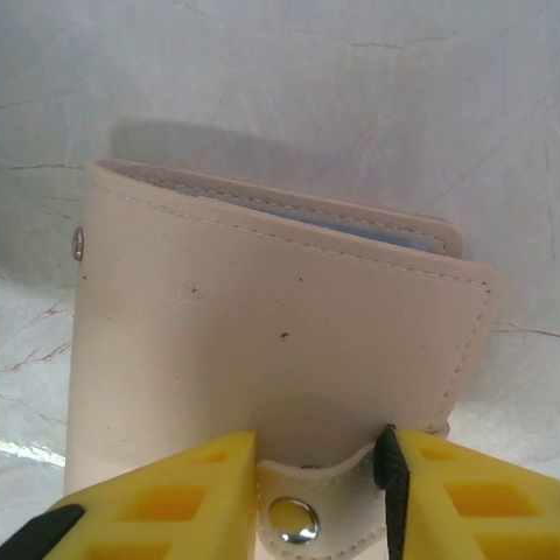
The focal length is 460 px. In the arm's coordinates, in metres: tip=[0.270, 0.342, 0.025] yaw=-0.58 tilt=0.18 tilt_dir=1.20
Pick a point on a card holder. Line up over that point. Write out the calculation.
Card holder: at (281, 327)
Going straight down, the gripper lands at: (323, 454)
Offset right in the picture ≈ -0.007 m
Offset up in the picture ≈ 0.029 m
Picture right, in the arm's axes = (cos(yaw), sin(yaw)) = (cos(-0.58), sin(-0.58)) = (0.836, -0.548)
Picture up, in the arm's axes = (-sin(yaw), cos(yaw)) = (0.548, 0.836)
Move = offset right × picture right + offset up × picture up = -0.007 × (0.836, -0.548) + 0.029 × (0.548, 0.836) = (0.010, 0.028) m
Target = tip + move = (0.270, 0.342) + (0.010, 0.028) = (0.280, 0.370) m
Length of the move = √(0.010² + 0.028²) = 0.030 m
Lined up to begin with (within 0.02 m)? 0.030 ≥ 0.02, so no
